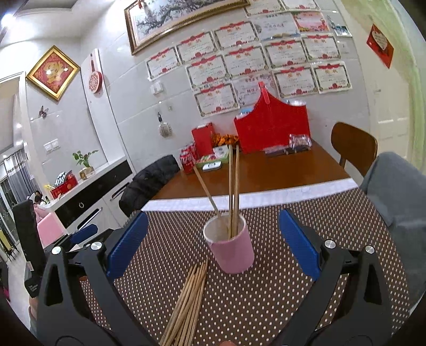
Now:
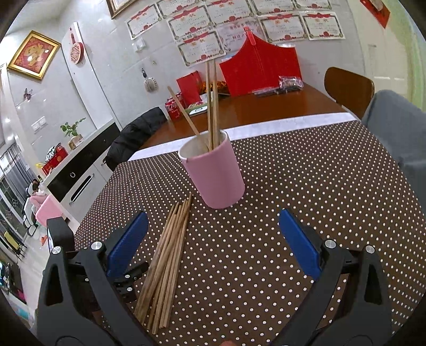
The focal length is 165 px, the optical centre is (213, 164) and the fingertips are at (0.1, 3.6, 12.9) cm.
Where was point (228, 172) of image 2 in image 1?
[243, 249]
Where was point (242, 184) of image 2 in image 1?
[252, 254]
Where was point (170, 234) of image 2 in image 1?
[189, 291]
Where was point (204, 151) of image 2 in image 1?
[224, 231]
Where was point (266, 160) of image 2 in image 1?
[273, 231]
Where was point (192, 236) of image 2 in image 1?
[209, 294]
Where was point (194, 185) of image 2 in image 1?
[210, 250]
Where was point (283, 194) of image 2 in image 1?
[285, 265]
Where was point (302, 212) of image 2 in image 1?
[303, 282]
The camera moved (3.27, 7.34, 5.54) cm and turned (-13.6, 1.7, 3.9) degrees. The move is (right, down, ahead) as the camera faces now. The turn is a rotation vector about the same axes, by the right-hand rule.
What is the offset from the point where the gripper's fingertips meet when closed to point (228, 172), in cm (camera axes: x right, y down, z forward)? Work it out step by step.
In image 1: (243, 249)
Lens distortion: too large to triangulate
Depth by eye ≈ 24.1 cm
Right of the camera = (x - centre x) × depth / focal length = (228 - 213) × 24.1 / 165 = 2.2 cm
Down from the camera = (y - centre y) × depth / focal length = (172 - 164) × 24.1 / 165 = 1.2 cm
From the fingertips = (right, down, depth) - fingertips = (2.2, 1.2, 24.1) - (0.1, 3.6, 12.9) = (2.1, -2.4, 11.2) cm
Between the fingers? no
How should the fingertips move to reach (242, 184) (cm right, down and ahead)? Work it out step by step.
In image 1: (252, 254)
Lens distortion: too large to triangulate
Depth by eye ≈ 27.8 cm
Right of the camera = (x - centre x) × depth / focal length = (242 - 213) × 27.8 / 165 = 4.9 cm
Down from the camera = (y - centre y) × depth / focal length = (184 - 164) × 27.8 / 165 = 3.4 cm
From the fingertips = (right, down, depth) - fingertips = (4.9, 3.4, 27.8) - (0.1, 3.6, 12.9) = (4.8, -0.2, 14.9) cm
Between the fingers? no
